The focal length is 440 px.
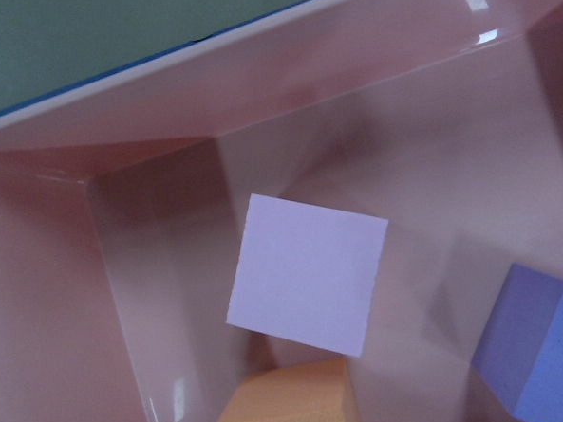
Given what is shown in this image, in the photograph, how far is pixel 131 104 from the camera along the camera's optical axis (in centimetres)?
19.7

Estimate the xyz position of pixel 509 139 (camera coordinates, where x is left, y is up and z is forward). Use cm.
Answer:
(-12.9, 4.0, 25.1)

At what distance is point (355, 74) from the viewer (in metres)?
0.241

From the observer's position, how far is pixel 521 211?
0.821ft

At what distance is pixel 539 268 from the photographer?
249 millimetres

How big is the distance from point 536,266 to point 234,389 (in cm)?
19.6

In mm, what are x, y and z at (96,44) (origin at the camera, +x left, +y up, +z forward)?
(127, 115, 300)

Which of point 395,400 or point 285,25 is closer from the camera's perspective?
point 285,25

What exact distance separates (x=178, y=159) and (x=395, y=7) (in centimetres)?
16.5

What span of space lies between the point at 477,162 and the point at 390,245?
2.69 inches

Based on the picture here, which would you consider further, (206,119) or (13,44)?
(13,44)

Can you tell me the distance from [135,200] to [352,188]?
143 mm

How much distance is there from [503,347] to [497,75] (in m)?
0.150

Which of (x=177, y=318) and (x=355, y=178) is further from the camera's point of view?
(x=177, y=318)

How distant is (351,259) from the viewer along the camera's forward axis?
0.202 meters

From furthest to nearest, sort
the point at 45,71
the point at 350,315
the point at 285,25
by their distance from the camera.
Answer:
the point at 45,71, the point at 350,315, the point at 285,25

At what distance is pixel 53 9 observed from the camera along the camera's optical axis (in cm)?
30.5

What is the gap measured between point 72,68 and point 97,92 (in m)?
0.154

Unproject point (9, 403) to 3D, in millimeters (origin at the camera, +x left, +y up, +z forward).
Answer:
(124, -88, 195)

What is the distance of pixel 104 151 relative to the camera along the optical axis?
0.252 m

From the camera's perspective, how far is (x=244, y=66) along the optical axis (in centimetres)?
19.3

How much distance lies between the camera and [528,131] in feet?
0.818

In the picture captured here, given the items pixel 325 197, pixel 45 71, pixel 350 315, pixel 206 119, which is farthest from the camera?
pixel 45 71
